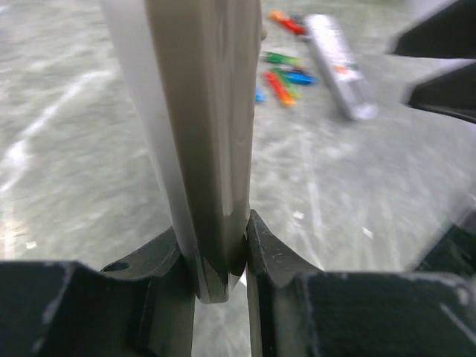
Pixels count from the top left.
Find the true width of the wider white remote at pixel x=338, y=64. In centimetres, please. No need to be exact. roughly 5 cm
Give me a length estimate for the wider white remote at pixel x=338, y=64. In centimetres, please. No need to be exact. roughly 15 cm
